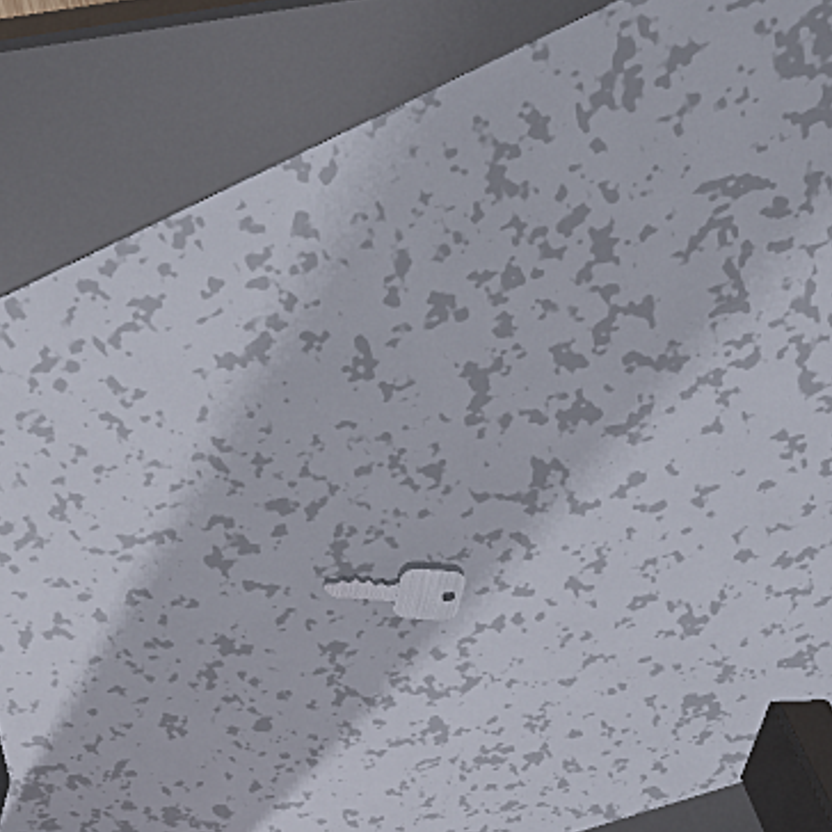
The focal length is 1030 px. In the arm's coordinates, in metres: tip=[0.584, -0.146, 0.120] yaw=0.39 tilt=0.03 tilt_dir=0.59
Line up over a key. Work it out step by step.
Key: at (410, 590)
Where the gripper would land: (314, 227)
Offset right in the picture: about 0.030 m
Offset up in the picture: about -0.111 m
Picture right, in the arm's axes = (cos(yaw), sin(yaw)) = (cos(0.39), sin(0.39)) = (0.925, 0.380)
Picture up, in the arm's axes = (-sin(yaw), cos(yaw)) = (-0.380, 0.925)
Move = offset right * picture right + offset up * picture up = 0.030 * (0.925, 0.380) + (-0.111) * (-0.380, 0.925) = (0.070, -0.091) m
New position = tip + move = (0.584, -0.146) + (0.070, -0.091) = (0.654, -0.237) m
Distance to move = sqrt(0.070^2 + (-0.091)^2) = 0.115 m
Lined up already (within 0.02 m)? 0.115 >= 0.02, so no
